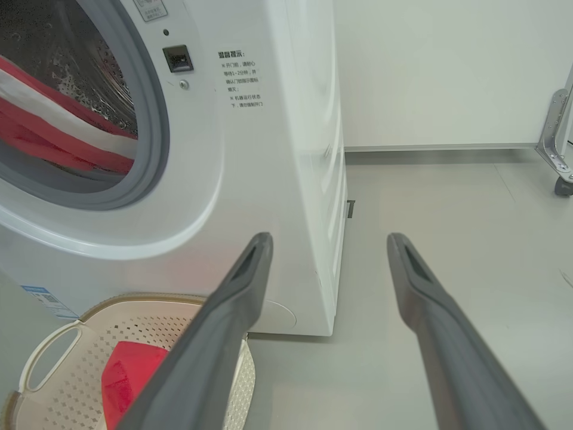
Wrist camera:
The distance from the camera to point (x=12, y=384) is 21.3 inches.
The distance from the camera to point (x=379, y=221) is 28.8 inches.
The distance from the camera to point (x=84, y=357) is 17.5 inches.
